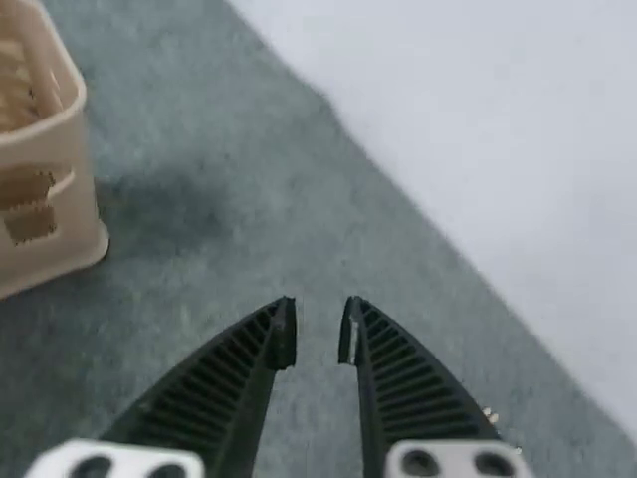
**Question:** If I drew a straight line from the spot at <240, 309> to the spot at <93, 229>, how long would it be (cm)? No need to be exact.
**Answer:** 12

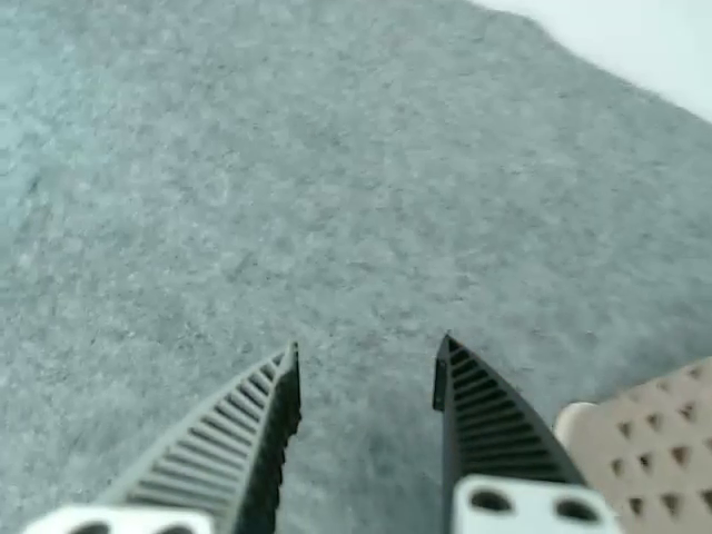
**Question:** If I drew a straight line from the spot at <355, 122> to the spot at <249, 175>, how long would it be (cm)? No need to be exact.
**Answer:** 6

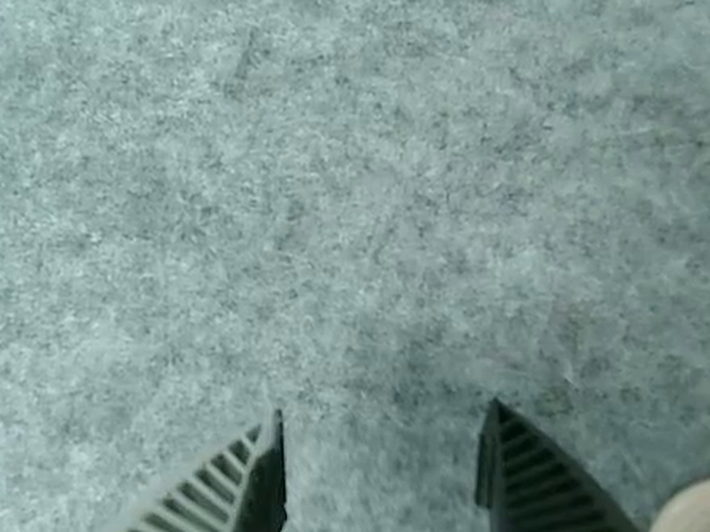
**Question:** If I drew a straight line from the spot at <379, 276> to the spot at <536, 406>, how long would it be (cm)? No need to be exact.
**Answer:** 5

